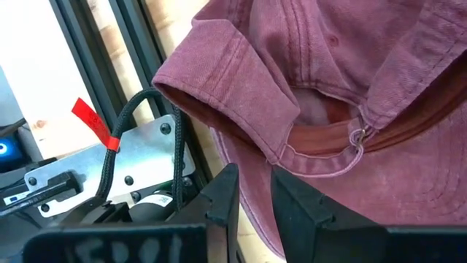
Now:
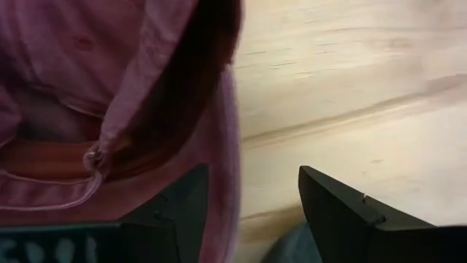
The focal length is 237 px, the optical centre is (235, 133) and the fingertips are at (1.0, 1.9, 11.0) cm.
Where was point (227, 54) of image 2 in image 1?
out of view
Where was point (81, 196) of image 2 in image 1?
[344, 167]
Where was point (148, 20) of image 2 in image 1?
[441, 3]
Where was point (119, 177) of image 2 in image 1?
[367, 150]
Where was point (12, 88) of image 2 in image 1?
[290, 87]
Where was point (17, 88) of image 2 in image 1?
[291, 86]
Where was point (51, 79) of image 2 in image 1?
[320, 75]
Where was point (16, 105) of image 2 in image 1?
[296, 100]
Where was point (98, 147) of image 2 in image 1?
[366, 125]
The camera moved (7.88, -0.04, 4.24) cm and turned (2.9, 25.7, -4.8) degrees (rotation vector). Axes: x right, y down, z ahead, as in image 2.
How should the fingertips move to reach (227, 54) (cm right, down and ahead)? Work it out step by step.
In image 1: out of view, so can't triangulate
Depth by eye ~ 10.0 cm
Right of the camera = (x - centre x) * depth / focal length = (227 - 235) * 10.0 / 237 = -0.3 cm
Down from the camera = (y - centre y) * depth / focal length = (54 - 133) * 10.0 / 237 = -3.3 cm
Offset = (right, down, depth) - fingertips = (-0.3, -3.3, 10.0) - (1.0, 1.9, 11.0) = (-1.3, -5.2, -1.0) cm
If I closed now, would that point be between the fingertips? no
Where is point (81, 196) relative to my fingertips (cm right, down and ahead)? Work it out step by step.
In image 1: (344, 167)
Lens distortion: small
Without the rotation = (344, 167) rotated by (-2.9, -25.7, 4.8) degrees = (228, 180)
Parallax in x = 228 - 81 = 147 px
Pixels from centre = 228 - 235 = -7 px
Depth = (focal length * move right - pixels from centre * move ahead) / parallax = (237 * 7.88 - (-7) * 4.24) / 147 = (1867.56 - (-29.68)) / 147 = 1897.24 / 147 = 12.9 cm
Right of the camera = (x - centre x) * depth / focal length = (81 - 235) * 12.9 / 237 = -8.4 cm
Down from the camera = (y - centre y) * depth / focal length = (196 - 133) * 12.9 / 237 = 3.4 cm
Offset = (right, down, depth) - fingertips = (-8.4, 3.4, 12.9) - (1.0, 1.9, 11.0) = (-9.4, 1.5, 1.9) cm
If I closed now, would that point be between the fingertips? no
